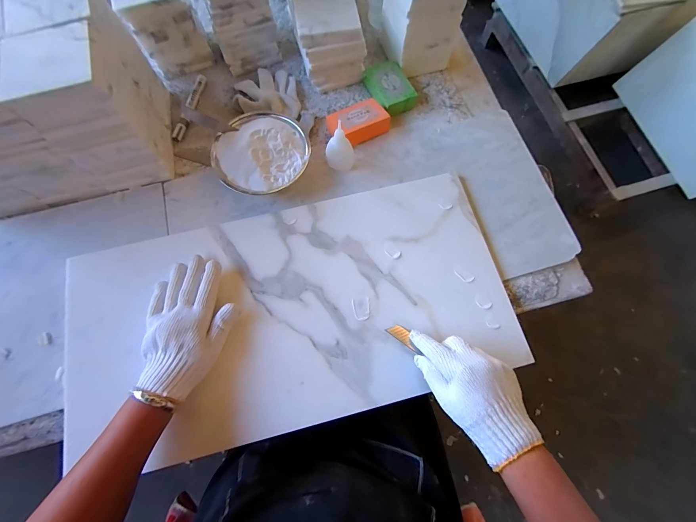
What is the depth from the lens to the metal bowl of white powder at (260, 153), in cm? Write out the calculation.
Edge pixels: (210, 153), (311, 153)
Real size across the line of sight ≈ 16.1 cm
Size in pixels = 311 − 210 = 101 px
Focal length ≈ 300 px
Distance from the camera = focal length × real size ÷ size in pixels = 300 × 16.1 ÷ 101 = 47.8 cm
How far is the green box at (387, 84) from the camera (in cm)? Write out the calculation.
Edge pixels: (374, 65), (405, 111)
Real size across the line of sight ≈ 10.1 cm
Size in pixels = √((405 − 374)² + (111 − 65)²) = 55 px
Distance from the camera = focal length × real size ÷ size in pixels = 300 × 10.1 ÷ 55 = 55.1 cm
